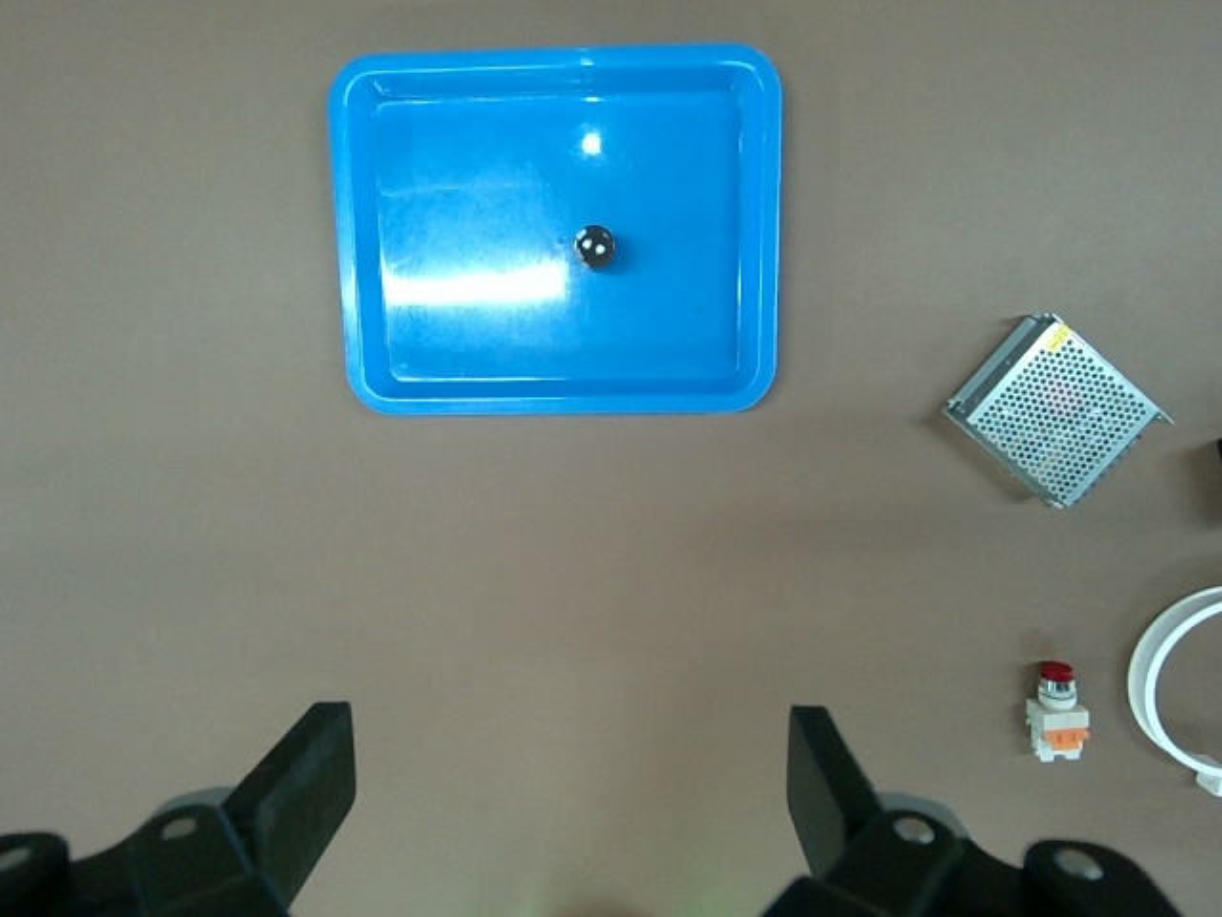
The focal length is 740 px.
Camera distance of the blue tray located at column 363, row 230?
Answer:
approximately 56.8 centimetres
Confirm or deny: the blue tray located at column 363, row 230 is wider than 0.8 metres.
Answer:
no
